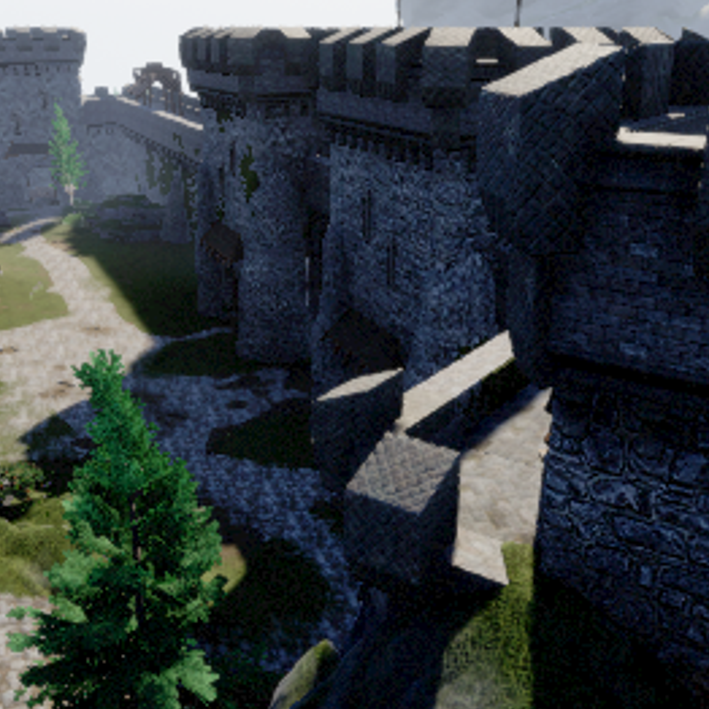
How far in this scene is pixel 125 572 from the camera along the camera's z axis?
683 inches

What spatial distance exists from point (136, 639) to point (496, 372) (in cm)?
975

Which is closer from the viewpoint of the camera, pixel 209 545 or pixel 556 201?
pixel 556 201

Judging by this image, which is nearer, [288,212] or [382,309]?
[382,309]

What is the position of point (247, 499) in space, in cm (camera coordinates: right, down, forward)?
(-422, 575, 3448)

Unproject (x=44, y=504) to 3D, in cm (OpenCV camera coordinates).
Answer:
(-1057, 513, 2970)

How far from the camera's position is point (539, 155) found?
9.71 meters

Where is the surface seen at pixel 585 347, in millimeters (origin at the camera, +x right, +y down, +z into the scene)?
(2837, -85, 10558)

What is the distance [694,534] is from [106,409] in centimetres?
1132

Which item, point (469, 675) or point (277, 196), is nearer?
point (469, 675)

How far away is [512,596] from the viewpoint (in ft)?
40.6

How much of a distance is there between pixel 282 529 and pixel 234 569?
120 inches

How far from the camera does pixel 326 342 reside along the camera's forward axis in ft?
125

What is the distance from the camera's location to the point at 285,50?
4391 cm

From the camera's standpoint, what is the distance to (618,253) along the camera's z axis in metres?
9.97

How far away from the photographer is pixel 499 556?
524 inches

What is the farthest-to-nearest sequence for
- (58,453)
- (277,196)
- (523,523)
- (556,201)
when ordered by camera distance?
(277,196), (58,453), (523,523), (556,201)

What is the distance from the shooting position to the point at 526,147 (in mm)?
9645

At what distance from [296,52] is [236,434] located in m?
19.5

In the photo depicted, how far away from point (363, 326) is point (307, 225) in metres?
14.8

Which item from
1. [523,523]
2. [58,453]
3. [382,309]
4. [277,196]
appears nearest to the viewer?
[523,523]

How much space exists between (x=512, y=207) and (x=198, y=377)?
37.9m

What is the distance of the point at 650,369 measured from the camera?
1010 centimetres
